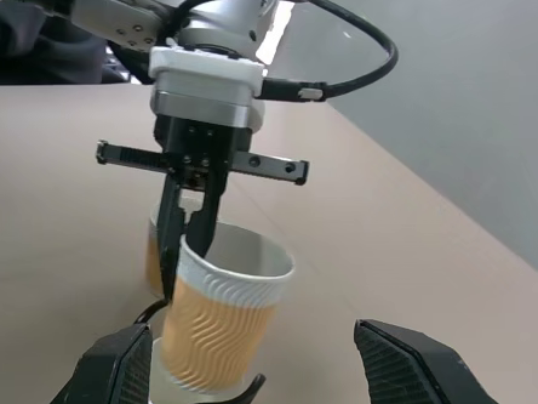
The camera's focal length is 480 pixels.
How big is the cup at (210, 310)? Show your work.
True size ~ 10.7 cm
Endpoints: (177, 382), (249, 231)
Size in pixels = sqrt((249 - 177)**2 + (382 - 231)**2) = 167 px
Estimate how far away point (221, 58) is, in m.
0.23
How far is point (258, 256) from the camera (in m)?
0.31
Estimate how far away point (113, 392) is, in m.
0.07
